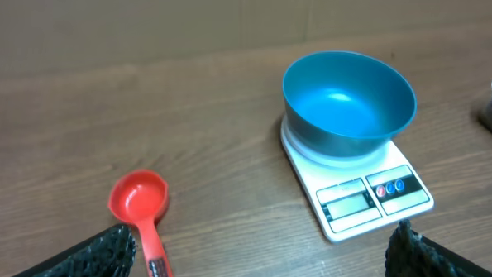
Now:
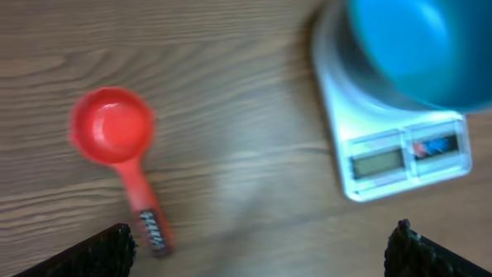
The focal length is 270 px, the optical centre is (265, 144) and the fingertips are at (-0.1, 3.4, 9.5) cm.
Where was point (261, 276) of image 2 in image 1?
out of view
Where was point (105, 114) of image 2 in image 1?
[133, 191]
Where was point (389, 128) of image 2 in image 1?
[350, 179]
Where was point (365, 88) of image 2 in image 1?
[319, 150]
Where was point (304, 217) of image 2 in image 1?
[296, 262]
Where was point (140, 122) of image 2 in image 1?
[158, 194]
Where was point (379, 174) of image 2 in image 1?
[354, 215]
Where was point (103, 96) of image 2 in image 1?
[133, 178]
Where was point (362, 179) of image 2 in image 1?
[339, 220]
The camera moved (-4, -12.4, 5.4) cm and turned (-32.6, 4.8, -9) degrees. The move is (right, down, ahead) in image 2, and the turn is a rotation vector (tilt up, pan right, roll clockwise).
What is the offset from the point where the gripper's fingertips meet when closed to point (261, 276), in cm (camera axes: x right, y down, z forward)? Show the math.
Match in image 1: out of view, so can't triangulate
Depth by eye ≈ 26.0 cm
Right of the camera = (x - centre x) * depth / focal length = (261 - 265) * 26.0 / 270 = -0.4 cm
Down from the camera = (y - centre y) * depth / focal length = (276 - 144) * 26.0 / 270 = 12.7 cm
Offset = (right, down, depth) - fingertips = (-0.4, 12.7, 26.0) - (-0.1, 3.4, 9.5) = (-0.3, 9.3, 16.5) cm
Would the fingertips close on that exact spot? no
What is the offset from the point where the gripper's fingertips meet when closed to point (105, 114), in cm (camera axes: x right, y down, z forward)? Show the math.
Match in image 1: (133, 191)
Lens distortion: small
With the camera's turn undone = (133, 191) rotated by (32.6, -4.8, 9) degrees = (96, 2)
Shift in y = 2 - 114 = -112 px
Pixels from centre = 2 - 144 = -142 px
Depth = (focal length * move down - pixels from centre * move ahead) / shift = (270 * (-12.4) - (-142) * 5.4) / (-112) = (-3348 - (-766.8)) / (-112) = -2581.2 / (-112) = 23.0 cm
Right of the camera ≈ -13.8 cm
Down from the camera ≈ -2.6 cm
Offset = (right, down, depth) - fingertips = (-13.8, -2.6, 23.0) - (-0.1, 3.4, 9.5) = (-13.7, -6.0, 13.5) cm
Would the fingertips close on that exact spot? no
